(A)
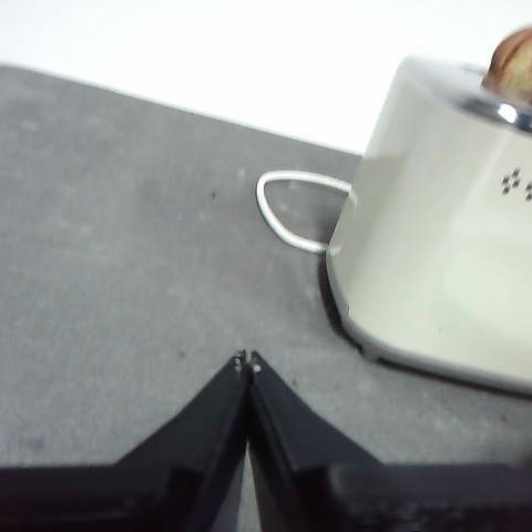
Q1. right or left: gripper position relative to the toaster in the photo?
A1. Left

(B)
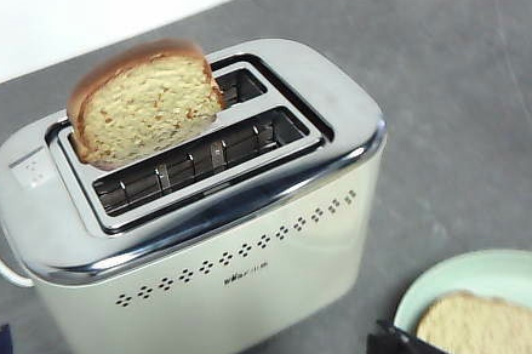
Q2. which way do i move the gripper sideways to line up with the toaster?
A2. Left

